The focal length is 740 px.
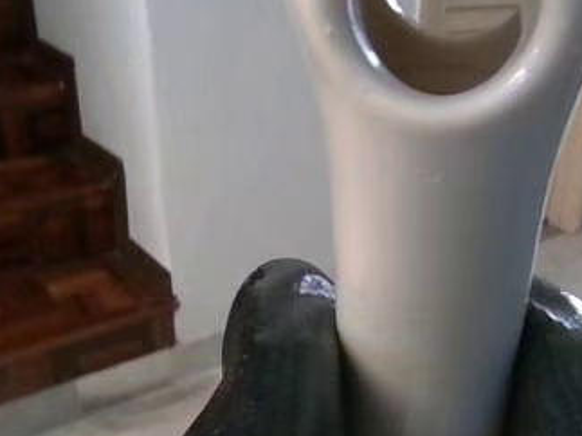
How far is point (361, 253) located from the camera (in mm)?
70

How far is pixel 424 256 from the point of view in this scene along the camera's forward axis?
6.6 cm

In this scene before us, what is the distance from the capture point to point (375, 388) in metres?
0.077

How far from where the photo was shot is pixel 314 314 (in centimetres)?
8.1

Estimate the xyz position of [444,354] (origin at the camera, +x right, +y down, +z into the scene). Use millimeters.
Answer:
(15, 14, 71)

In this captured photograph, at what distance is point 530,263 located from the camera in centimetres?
7.1

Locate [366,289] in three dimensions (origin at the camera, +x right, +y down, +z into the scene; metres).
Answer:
(0.008, 0.007, 0.071)

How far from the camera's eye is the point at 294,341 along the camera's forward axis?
76mm

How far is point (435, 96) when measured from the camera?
6.5 centimetres

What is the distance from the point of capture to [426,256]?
0.216 feet

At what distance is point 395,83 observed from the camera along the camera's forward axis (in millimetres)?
61

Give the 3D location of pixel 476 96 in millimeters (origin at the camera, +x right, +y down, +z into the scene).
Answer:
(15, -10, 59)
